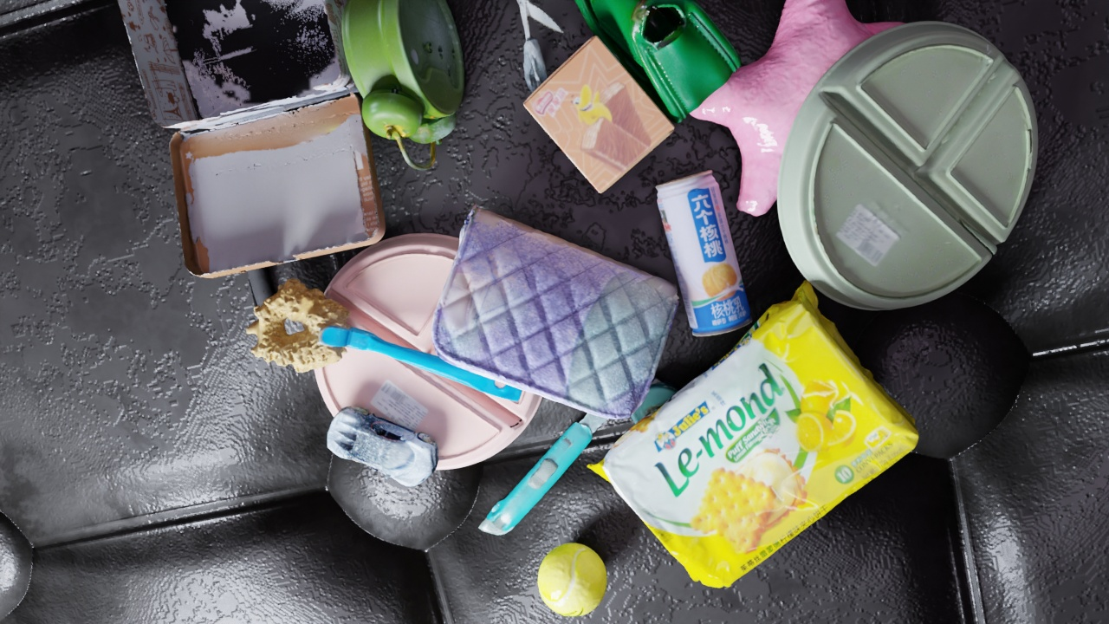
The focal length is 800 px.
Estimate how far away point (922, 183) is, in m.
0.61
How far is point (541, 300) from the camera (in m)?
0.64
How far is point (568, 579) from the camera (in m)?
0.71
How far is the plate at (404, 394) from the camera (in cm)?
74.0
